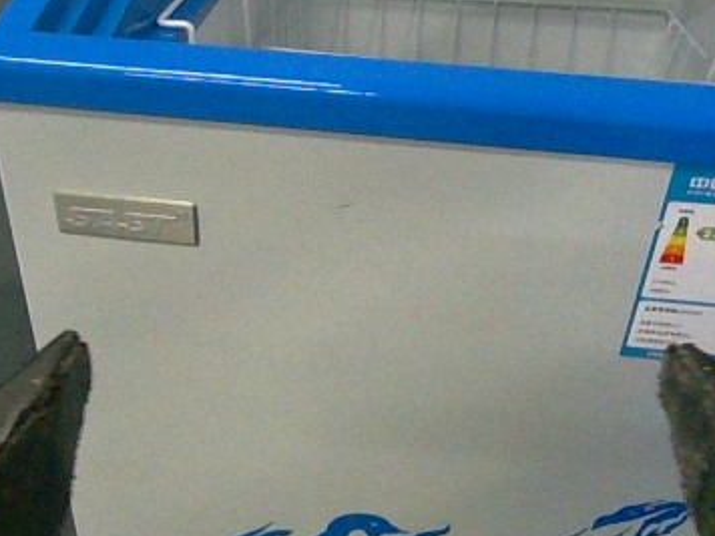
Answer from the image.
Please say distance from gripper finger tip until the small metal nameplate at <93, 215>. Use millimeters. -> About 310 millimeters.
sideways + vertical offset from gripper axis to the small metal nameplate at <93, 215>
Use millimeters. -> Left 110 millimeters, then down 134 millimeters.
